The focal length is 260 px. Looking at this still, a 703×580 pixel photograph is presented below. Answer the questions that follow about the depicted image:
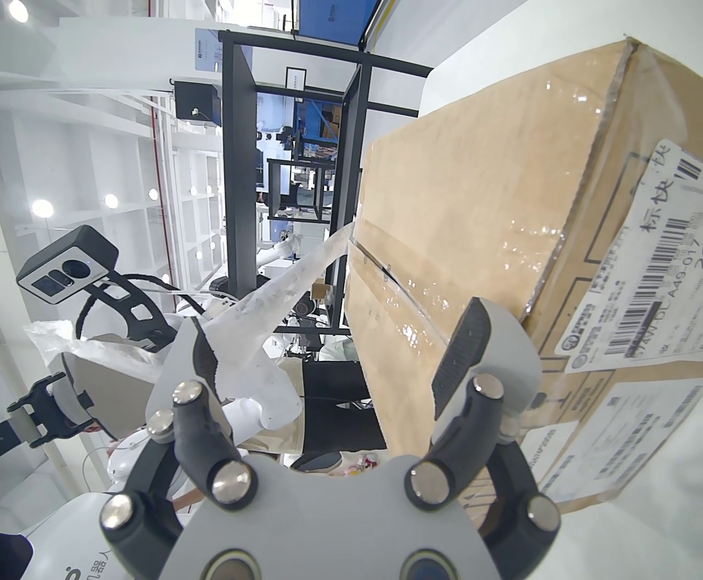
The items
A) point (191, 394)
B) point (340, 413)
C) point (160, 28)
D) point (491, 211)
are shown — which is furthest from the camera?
point (160, 28)

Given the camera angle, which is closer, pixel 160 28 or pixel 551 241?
pixel 551 241

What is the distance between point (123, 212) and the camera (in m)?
3.643

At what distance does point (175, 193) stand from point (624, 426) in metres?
5.560

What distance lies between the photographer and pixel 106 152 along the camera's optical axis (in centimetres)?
326.7

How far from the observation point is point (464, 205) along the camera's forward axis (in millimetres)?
126

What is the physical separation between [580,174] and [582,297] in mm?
44

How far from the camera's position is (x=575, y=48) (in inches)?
8.45

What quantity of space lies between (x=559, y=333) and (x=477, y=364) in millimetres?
47

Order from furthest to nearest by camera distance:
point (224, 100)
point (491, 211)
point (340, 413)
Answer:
1. point (340, 413)
2. point (224, 100)
3. point (491, 211)

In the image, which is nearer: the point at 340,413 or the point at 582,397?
the point at 582,397

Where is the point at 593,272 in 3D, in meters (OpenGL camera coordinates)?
(0.088, 0.006, -0.088)

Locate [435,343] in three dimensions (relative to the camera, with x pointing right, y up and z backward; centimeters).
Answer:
(4.9, -2.9, -14.4)

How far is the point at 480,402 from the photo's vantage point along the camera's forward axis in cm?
7.2

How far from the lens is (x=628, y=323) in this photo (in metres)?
0.101

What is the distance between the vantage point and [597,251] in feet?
0.279

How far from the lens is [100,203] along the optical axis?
128.75 inches

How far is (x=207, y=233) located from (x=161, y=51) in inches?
119.53

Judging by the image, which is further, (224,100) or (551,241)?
(224,100)

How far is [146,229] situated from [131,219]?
0.347 m

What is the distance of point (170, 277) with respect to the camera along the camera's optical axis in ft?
15.487

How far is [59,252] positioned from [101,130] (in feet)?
15.123

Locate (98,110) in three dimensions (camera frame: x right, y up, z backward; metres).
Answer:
(-3.134, 2.302, -3.059)
